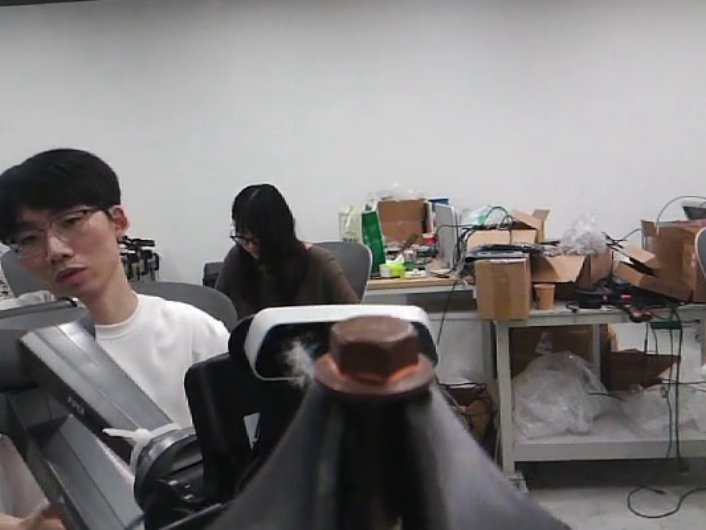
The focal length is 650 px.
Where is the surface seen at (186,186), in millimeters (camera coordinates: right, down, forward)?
(-891, -421, 3532)

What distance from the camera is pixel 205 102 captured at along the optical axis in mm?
3487

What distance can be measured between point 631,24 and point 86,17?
2827 millimetres

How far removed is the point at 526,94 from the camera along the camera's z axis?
3438mm

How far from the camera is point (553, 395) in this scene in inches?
111.50

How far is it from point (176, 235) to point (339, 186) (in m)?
0.915

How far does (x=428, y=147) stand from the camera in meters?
3.483

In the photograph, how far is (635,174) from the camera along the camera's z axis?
345.1 cm

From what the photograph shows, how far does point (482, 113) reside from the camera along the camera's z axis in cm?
345.6

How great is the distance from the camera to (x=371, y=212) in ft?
10.237

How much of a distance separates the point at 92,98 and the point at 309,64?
3.796ft

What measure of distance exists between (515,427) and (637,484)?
511mm

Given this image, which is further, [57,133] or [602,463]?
[57,133]

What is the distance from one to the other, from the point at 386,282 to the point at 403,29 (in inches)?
55.52

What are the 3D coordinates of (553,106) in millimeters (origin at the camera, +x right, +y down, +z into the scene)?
(1049, -830, 3438)

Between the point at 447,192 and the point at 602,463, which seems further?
the point at 447,192

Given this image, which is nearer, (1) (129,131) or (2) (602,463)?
(2) (602,463)

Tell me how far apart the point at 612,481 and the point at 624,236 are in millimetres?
1364

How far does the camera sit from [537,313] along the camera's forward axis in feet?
8.393

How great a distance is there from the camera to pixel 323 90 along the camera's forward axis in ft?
11.381

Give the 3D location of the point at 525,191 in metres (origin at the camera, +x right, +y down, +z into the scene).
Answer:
(0.916, -0.391, 3.487)
